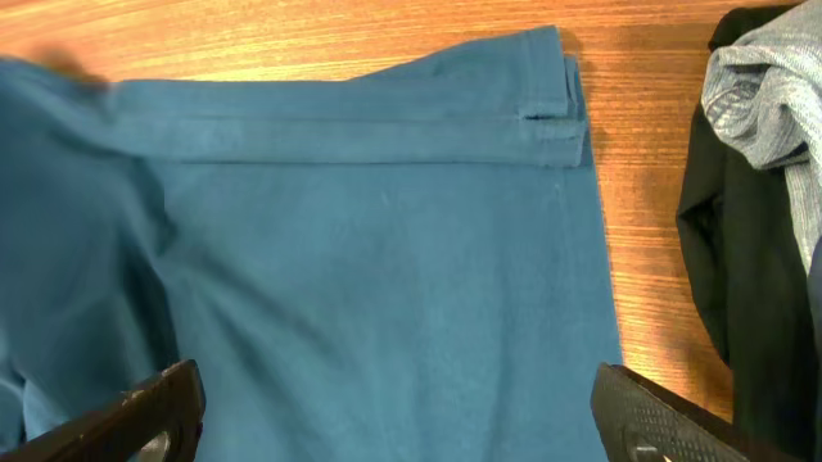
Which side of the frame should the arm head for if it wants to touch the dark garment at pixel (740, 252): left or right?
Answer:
right
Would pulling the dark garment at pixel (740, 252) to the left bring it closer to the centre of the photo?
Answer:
yes
